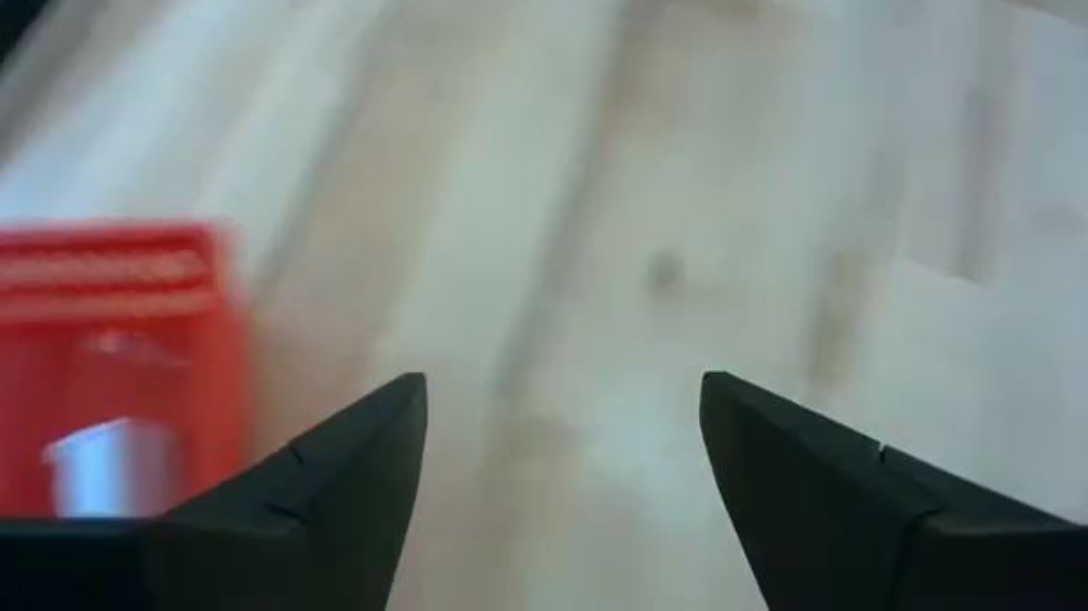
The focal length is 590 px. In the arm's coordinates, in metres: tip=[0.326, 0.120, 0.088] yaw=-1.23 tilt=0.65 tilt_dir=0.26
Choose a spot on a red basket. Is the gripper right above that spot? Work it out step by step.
Red basket: pixel (85, 324)
Where the gripper would land: (526, 430)
Gap right in the picture ≈ -0.154 m
Gap up in the picture ≈ 0.035 m
Picture right, in the arm's axes = (cos(yaw), sin(yaw)) = (cos(-1.23), sin(-1.23)) = (0.334, -0.942)
Picture up, in the arm's axes = (-sin(yaw), cos(yaw)) = (0.942, 0.334)
Move = gap right × picture right + gap up × picture up = -0.154 × (0.334, -0.942) + 0.035 × (0.942, 0.334) = (-0.018, 0.157) m
Target = tip + move = (0.326, 0.120) + (-0.018, 0.157) = (0.308, 0.277) m
Distance to move = √((-0.018)² + 0.157²) = 0.158 m
Lined up (within 0.02 m)? 0.158 ≥ 0.02, so no
